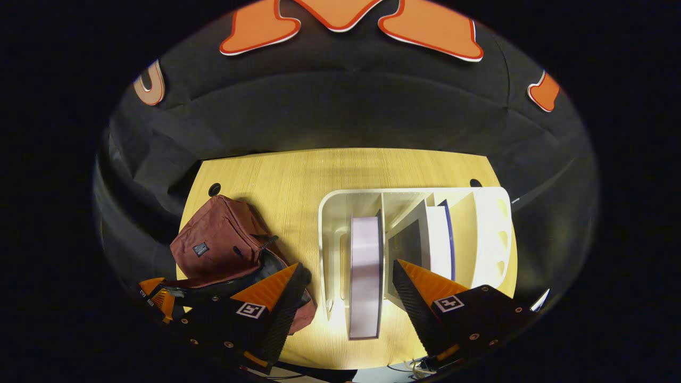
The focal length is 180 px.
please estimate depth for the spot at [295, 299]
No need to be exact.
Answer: I'd say 10 centimetres.
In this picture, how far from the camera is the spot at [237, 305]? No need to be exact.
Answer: Looks like 6 centimetres.
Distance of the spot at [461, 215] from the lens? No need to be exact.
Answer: 27 centimetres, roughly.
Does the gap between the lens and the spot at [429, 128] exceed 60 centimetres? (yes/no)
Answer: no
